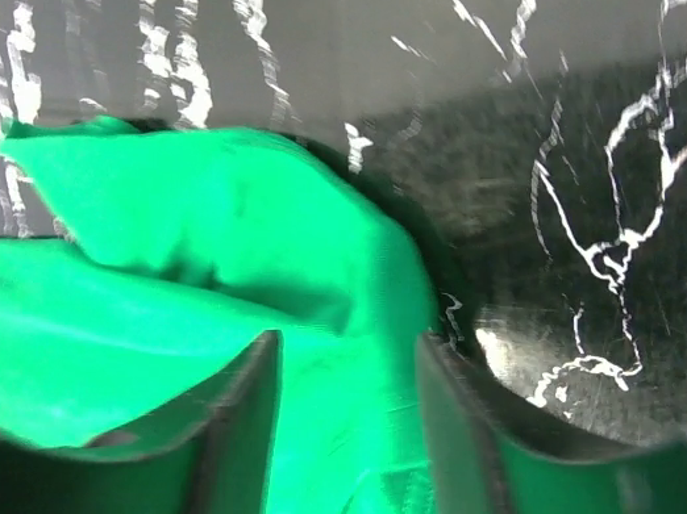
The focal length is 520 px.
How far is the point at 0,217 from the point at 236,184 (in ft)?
0.81

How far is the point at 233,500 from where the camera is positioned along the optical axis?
0.09 m

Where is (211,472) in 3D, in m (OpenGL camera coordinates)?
(-0.020, -0.033, -0.077)

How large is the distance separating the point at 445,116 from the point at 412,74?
0.02 m

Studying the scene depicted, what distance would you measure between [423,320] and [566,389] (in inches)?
1.91

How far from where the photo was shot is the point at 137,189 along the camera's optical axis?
22.3 cm

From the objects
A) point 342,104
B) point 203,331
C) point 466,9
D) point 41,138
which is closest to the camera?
point 466,9

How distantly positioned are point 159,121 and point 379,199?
120mm

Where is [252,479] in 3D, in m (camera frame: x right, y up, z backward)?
(-0.019, -0.047, -0.106)

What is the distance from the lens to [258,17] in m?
0.20

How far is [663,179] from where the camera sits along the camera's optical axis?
0.429 feet

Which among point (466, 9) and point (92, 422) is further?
point (92, 422)

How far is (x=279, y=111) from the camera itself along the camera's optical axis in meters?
0.20

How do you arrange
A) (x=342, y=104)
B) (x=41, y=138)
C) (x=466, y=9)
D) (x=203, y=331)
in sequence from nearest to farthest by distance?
(x=466, y=9) < (x=342, y=104) < (x=203, y=331) < (x=41, y=138)

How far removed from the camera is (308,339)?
0.18 metres

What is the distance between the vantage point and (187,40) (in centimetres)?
21.9

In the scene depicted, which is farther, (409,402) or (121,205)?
(121,205)

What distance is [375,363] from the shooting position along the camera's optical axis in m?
0.17

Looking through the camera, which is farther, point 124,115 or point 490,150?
point 124,115

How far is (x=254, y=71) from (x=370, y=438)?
0.14 m

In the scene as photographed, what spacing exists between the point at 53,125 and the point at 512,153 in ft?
0.84

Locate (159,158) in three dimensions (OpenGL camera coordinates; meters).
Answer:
(-0.075, 0.040, -0.214)

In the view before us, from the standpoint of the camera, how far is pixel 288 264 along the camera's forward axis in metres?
0.19
